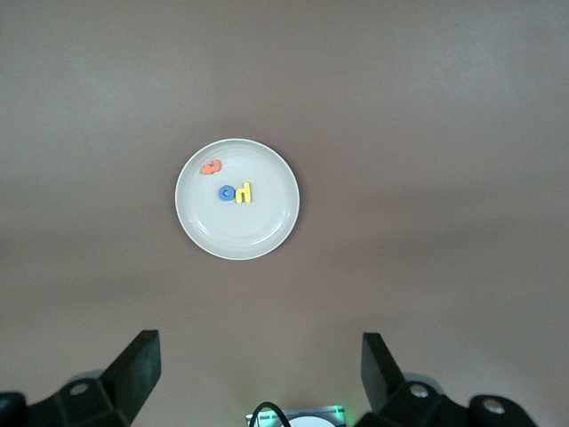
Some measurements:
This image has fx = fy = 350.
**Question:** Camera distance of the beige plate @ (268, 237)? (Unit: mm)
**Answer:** Close to 585 mm.

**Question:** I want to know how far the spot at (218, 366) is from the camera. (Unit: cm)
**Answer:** It's 65.5 cm away.

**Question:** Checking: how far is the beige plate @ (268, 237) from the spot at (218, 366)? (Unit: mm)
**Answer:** The distance is about 280 mm.

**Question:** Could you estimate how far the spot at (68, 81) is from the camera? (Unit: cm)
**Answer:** Looks like 52.3 cm.

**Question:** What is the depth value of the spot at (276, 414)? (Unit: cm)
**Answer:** About 68.3 cm.

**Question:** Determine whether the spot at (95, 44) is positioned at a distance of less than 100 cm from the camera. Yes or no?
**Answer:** yes

